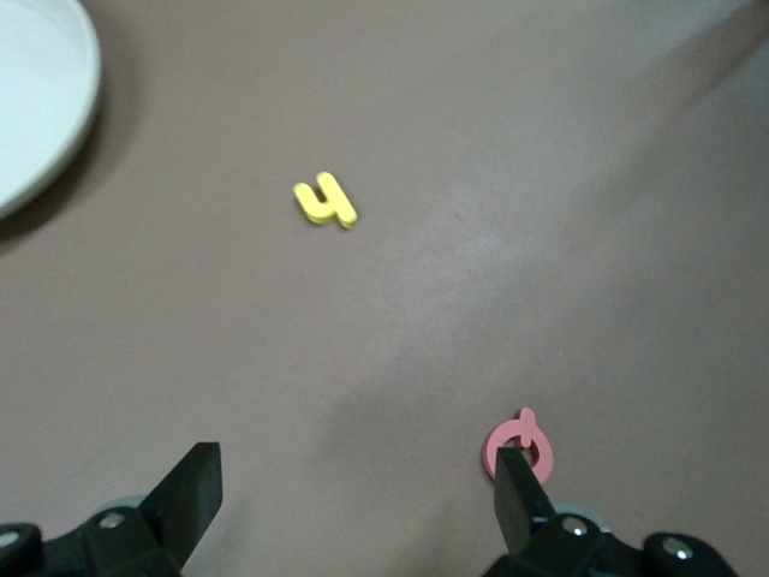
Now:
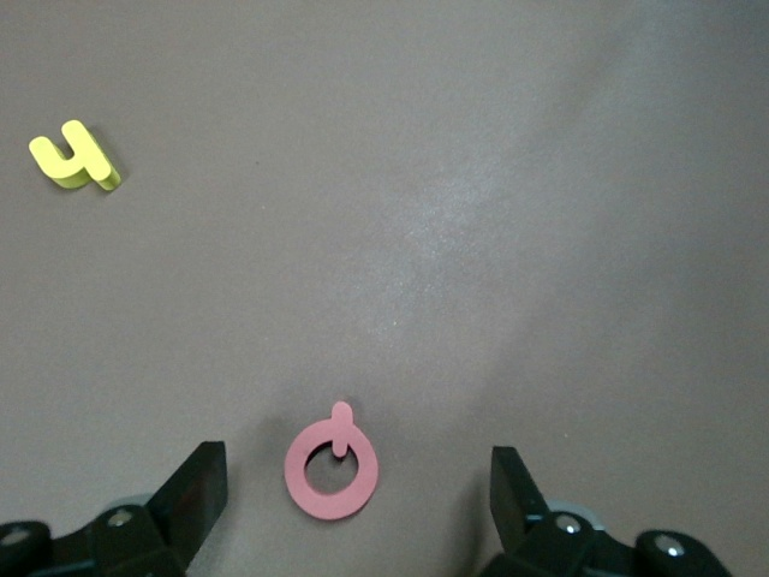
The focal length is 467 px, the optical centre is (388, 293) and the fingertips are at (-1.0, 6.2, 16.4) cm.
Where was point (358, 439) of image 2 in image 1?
[539, 436]
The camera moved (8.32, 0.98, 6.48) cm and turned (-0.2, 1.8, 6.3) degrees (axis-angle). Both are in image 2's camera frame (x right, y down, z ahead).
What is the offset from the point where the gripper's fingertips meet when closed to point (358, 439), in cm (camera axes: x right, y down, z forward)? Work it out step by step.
In image 1: (539, 436)
Lens distortion: small
Without the rotation = (539, 436) rotated by (0.2, -1.8, -6.3) degrees = (537, 416)
Parallax in x = 537 − 358 = 179 px
Pixels from centre = 537 − 388 = 149 px
Depth = (focal length × move right − pixels from centre × move ahead) / parallax = (467 × 8.32 − 149 × 6.48) / 179 = (3885.44 − 965.52) / 179 = 2919.92 / 179 = 16.3 cm
Right of the camera = (x − centre x) × depth / focal length = (358 − 388) × 16.3 / 467 = -1.0 cm
Down from the camera = (y − centre y) × depth / focal length = (439 − 293) × 16.3 / 467 = 5.1 cm
Offset = (right, down, depth) − fingertips = (-1.0, 5.1, 16.3) − (-1.0, 6.2, 16.4) = (0.0, -1.1, -0.1) cm
Between the fingers? maybe
